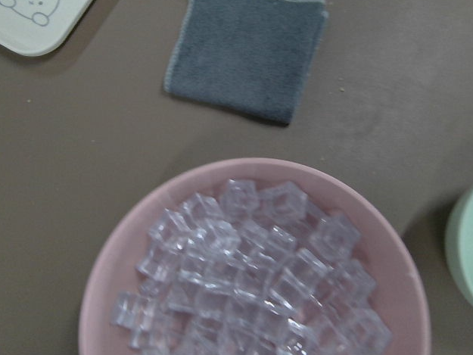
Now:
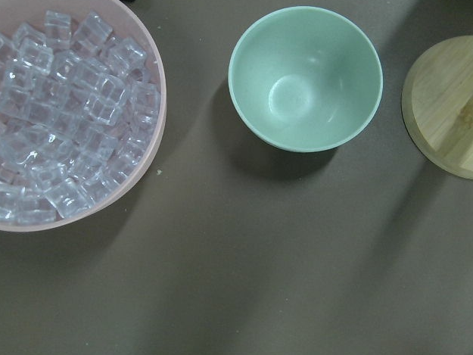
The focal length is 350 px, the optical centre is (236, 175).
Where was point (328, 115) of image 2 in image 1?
out of view
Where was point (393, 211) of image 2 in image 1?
out of view
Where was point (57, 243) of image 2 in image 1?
out of view
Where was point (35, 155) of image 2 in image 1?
out of view
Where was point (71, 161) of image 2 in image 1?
out of view
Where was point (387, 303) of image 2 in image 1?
out of view
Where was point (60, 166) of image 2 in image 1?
out of view
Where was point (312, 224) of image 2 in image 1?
out of view
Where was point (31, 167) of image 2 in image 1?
out of view
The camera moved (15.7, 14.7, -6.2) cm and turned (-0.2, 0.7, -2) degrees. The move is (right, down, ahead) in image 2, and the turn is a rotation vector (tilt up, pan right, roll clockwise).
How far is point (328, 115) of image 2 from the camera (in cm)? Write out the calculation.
Match in image 1: out of view, so can't triangulate
Depth by eye ≈ 34.1 cm
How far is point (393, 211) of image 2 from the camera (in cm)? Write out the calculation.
Match in image 1: out of view, so can't triangulate
Depth by eye ≈ 34.2 cm
